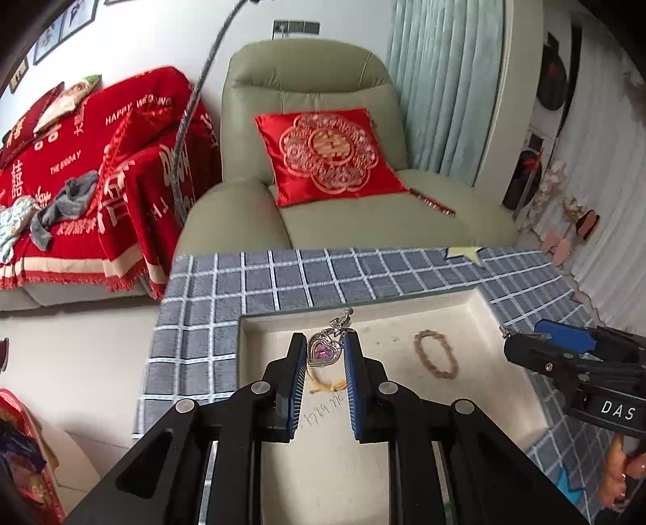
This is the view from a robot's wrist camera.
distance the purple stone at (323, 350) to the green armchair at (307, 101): 95.2 centimeters
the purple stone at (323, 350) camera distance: 12.7 centimeters
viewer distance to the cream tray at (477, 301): 28.0 centimeters
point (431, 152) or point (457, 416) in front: point (457, 416)
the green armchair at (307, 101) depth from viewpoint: 77.1 centimeters
